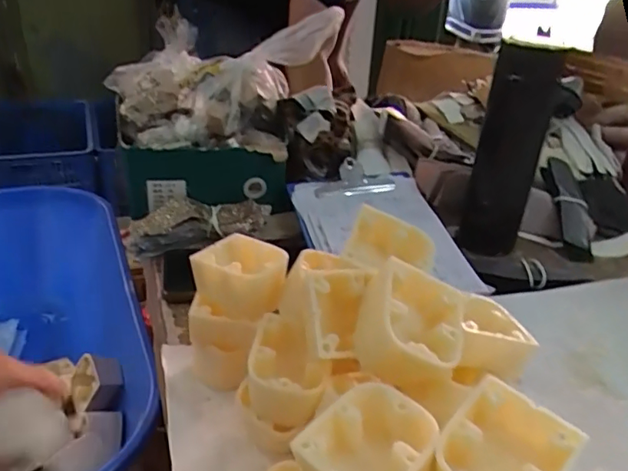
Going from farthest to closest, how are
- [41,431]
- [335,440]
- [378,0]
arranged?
[378,0]
[41,431]
[335,440]

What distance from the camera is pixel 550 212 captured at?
25.99 inches

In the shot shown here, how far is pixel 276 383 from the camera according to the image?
311 millimetres

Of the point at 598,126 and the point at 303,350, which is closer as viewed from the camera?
the point at 303,350

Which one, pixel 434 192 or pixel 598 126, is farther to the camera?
pixel 598 126

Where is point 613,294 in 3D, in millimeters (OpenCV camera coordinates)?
(292, 58, 531)

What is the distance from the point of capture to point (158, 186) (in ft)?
1.90

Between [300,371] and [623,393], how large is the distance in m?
0.28

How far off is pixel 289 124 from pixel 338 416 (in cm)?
45.7

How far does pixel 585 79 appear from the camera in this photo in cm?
80.0

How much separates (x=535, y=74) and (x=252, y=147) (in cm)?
29.4

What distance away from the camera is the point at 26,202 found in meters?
0.83

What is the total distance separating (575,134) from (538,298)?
0.37 metres

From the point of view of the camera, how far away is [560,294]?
0.53 meters

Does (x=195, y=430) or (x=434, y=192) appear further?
(x=434, y=192)

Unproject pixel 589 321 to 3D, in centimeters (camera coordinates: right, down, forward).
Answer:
(25.1, 7.8, 49.6)

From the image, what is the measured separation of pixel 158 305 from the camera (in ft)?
1.67

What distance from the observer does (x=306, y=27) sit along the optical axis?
0.66 meters

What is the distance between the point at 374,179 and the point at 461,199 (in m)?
0.10

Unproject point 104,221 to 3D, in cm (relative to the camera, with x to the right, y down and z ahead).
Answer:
(-32.2, -2.2, 83.4)

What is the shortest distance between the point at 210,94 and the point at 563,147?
0.48m

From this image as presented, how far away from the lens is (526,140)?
544mm

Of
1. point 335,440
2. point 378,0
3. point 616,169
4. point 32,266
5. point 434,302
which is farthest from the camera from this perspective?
point 378,0
